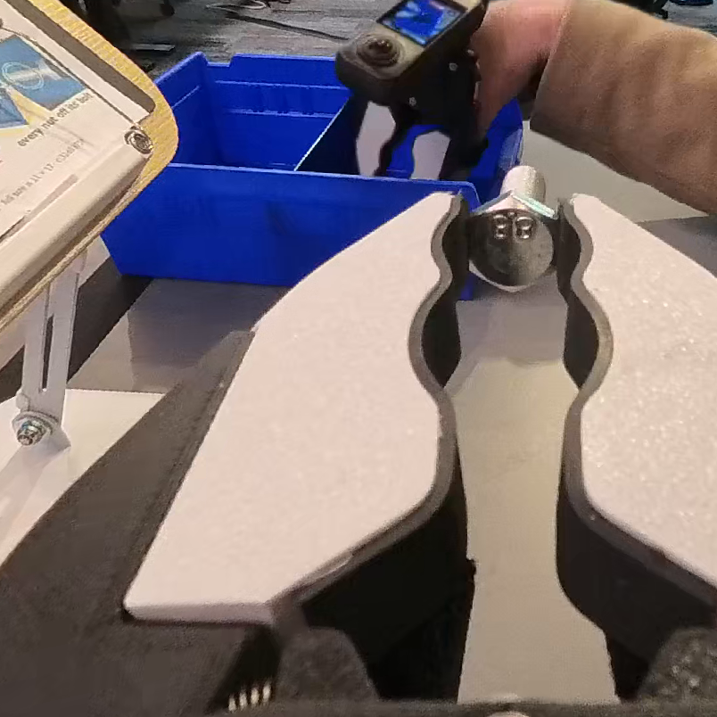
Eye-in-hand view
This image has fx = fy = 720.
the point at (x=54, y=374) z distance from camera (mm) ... 411
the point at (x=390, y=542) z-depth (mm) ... 71
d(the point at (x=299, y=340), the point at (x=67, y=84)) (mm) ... 307
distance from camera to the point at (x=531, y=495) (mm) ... 380
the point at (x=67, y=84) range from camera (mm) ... 349
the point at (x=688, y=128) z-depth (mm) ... 452
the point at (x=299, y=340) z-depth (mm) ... 96
